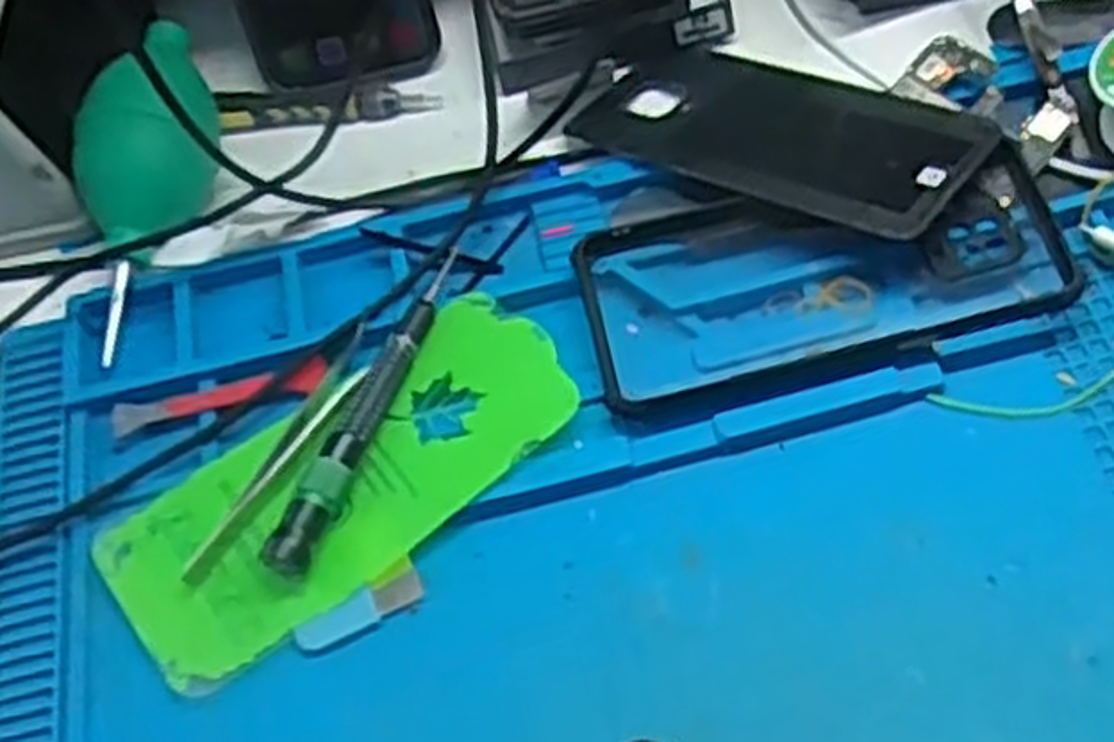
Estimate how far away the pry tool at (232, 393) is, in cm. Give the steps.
Edges: (111, 423), (324, 374)
Physical size across the line of sight ~ 7.7 cm
Size in the image = sqrt((324 - 111)**2 + (423 - 374)**2) = 219 px
Focal length ~ 1260 px
Depth = focal length * physical size / size in the image = 1260 * 7.7 / 219 = 44.3 cm
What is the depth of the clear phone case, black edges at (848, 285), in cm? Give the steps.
Edges: (589, 332), (1055, 221)
Physical size across the line of sight ~ 17.1 cm
Size in the image = sqrt((1055 - 589)**2 + (332 - 221)**2) = 479 px
Depth = focal length * physical size / size in the image = 1260 * 17.1 / 479 = 45.0 cm
